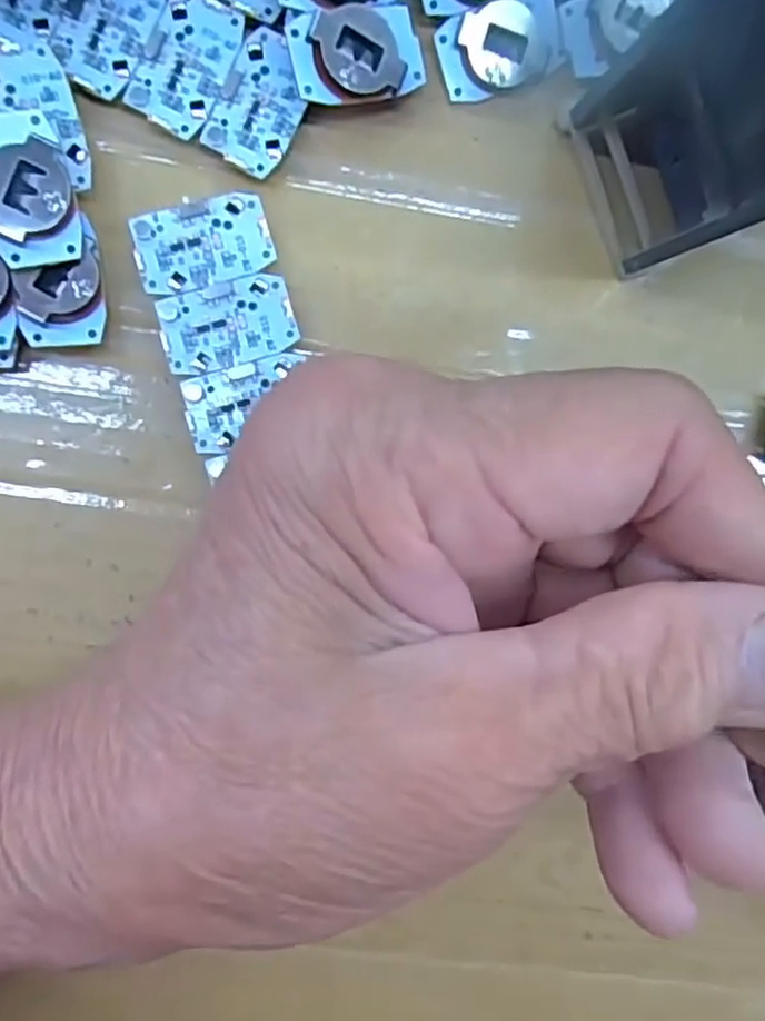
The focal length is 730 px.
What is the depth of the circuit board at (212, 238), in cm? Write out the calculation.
Endpoints: (135, 261), (268, 225)
Real size ≈ 3.0 cm
Size in pixels = sqrt((268 - 135)^2 + (261 - 225)^2) = 138 px
Distance from the camera = focal length * real size / size in pixels = 730 * 3.0 / 138 = 15.9 cm
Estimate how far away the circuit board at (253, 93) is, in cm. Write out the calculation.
Endpoints: (284, 37), (225, 161)
Real size ≈ 3.0 cm
Size in pixels = sqrt((284 - 225)^2 + (161 - 37)^2) = 137 px
Distance from the camera = focal length * real size / size in pixels = 730 * 3.0 / 137 = 16.0 cm
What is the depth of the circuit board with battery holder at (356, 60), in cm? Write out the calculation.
Endpoints: (289, 54), (422, 54)
Real size ≈ 2.9 cm
Size in pixels = 422 - 289 = 133 px
Distance from the camera = focal length * real size / size in pixels = 730 * 2.9 / 133 = 15.9 cm
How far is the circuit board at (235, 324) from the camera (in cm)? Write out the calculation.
Endpoints: (162, 342), (292, 308)
Real size ≈ 3.0 cm
Size in pixels = sqrt((292 - 162)^2 + (342 - 308)^2) = 134 px
Distance from the camera = focal length * real size / size in pixels = 730 * 3.0 / 134 = 16.3 cm
